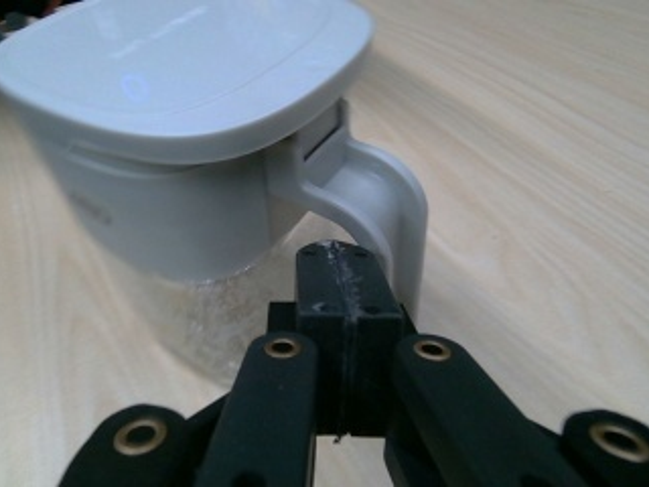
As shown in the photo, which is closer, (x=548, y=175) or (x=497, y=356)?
(x=497, y=356)

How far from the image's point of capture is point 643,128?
10.55 inches

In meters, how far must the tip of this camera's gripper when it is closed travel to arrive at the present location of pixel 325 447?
0.072

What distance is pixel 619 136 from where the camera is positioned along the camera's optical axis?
0.864 ft

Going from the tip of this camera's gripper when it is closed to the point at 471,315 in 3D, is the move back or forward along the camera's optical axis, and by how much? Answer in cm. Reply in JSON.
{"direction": "forward", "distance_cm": 7.2}

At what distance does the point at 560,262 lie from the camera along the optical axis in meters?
0.203

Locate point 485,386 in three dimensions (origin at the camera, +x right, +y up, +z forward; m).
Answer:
(0.023, -0.020, 0.064)

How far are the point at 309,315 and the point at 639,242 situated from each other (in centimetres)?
19.6

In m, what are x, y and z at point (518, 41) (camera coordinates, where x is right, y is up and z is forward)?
(0.145, 0.153, 0.345)

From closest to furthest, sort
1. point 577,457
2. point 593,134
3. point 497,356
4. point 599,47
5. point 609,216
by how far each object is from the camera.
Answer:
point 577,457 < point 497,356 < point 609,216 < point 593,134 < point 599,47

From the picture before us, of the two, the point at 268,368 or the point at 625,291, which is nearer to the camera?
the point at 268,368

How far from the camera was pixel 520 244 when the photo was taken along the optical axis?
0.210m

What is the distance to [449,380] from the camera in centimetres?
6.5

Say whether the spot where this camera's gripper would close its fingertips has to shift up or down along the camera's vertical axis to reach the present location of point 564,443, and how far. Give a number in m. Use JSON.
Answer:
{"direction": "down", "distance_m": 0.018}

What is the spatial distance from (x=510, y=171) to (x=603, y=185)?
4.5 cm

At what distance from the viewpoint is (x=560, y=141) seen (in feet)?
0.858

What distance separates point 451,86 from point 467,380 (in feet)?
0.906

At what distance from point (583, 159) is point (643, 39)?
16.6 cm

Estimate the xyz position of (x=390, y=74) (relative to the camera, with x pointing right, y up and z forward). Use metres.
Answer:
(0.046, 0.120, 0.316)

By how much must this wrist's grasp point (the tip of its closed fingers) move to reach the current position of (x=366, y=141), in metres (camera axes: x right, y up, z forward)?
(0.025, 0.067, 0.151)

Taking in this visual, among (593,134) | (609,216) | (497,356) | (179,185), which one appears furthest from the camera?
(593,134)

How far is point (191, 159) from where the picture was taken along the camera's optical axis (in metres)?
0.083

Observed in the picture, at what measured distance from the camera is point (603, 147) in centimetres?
25.7

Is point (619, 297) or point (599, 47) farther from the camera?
point (599, 47)

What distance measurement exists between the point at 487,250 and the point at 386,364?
144 millimetres

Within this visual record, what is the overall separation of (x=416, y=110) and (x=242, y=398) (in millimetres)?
257

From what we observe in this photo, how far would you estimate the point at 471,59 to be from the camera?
12.91 inches
